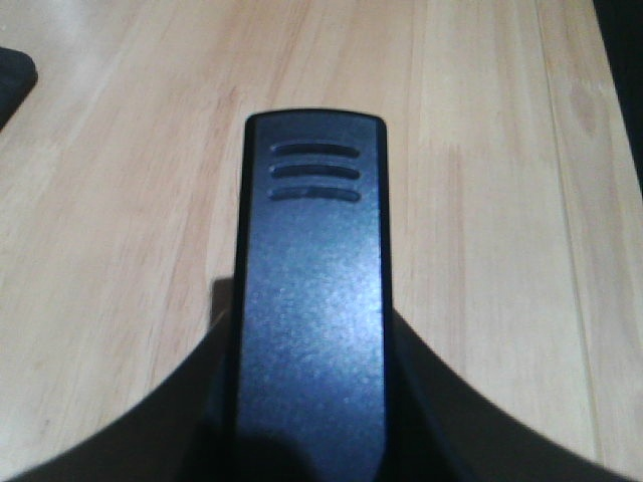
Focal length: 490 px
- pixel x=455, y=142 vs pixel x=244, y=276 depth delta: 15 centimeters
- the wood planks at x=483, y=201 to pixel x=455, y=142 straight line: 4 centimeters
- the wood planks at x=483, y=201 depth estimate: 22 centimeters
